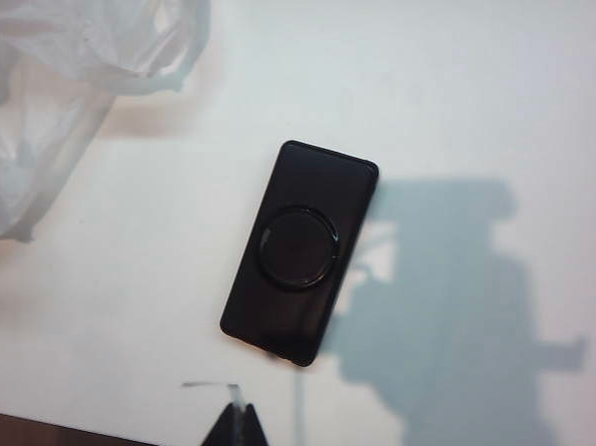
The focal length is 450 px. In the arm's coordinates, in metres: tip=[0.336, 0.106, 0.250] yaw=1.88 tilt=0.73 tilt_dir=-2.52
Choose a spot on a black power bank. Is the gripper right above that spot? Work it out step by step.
Black power bank: at (319, 190)
Where the gripper would land: (357, 337)
Gap right in the picture ≈ -0.022 m
Gap up in the picture ≈ 0.096 m
Picture right, in the arm's axes = (cos(yaw), sin(yaw)) = (cos(1.88), sin(1.88)) = (-0.304, 0.953)
Picture up, in the arm's axes = (-sin(yaw), cos(yaw)) = (-0.953, -0.304)
Move = gap right · picture right + gap up · picture up = -0.022 · (-0.304, 0.953) + 0.096 · (-0.953, -0.304) = (-0.085, -0.050) m
Goal = tip + move = (0.336, 0.106) + (-0.085, -0.050) = (0.251, 0.056) m
Length of the move = √((-0.085)² + (-0.050)²) = 0.099 m
Lined up (within 0.02 m)? 0.099 ≥ 0.02, so no
